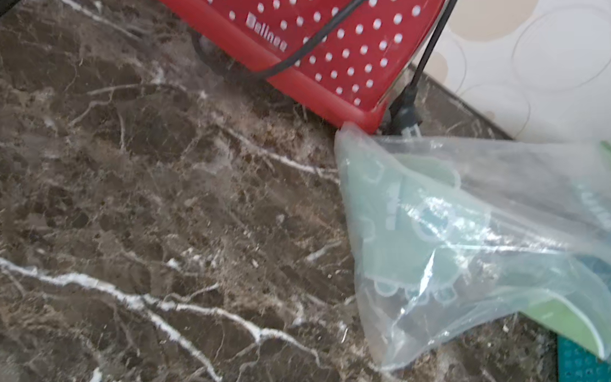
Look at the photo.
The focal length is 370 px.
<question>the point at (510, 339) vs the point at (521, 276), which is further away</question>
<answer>point at (510, 339)</answer>
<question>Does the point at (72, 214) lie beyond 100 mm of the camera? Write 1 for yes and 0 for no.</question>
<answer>1</answer>
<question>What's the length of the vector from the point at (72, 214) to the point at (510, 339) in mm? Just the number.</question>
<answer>444</answer>
